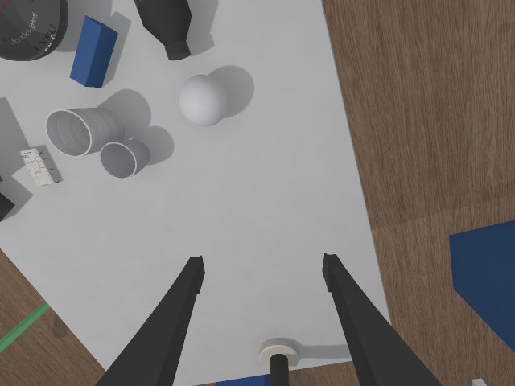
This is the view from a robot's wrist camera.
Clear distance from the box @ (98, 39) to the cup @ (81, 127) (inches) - 1.1 in
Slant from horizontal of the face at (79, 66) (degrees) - 0°
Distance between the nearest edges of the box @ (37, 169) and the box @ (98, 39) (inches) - 5.9 in
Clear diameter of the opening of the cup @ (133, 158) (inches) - 2.0 in
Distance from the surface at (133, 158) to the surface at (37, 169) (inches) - 6.7 in
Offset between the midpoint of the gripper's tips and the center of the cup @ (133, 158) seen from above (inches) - 8.7 in
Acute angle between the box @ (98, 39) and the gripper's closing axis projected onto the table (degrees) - 57°
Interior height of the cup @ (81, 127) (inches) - 2.7 in
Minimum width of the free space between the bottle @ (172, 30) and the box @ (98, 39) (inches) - 2.1 in
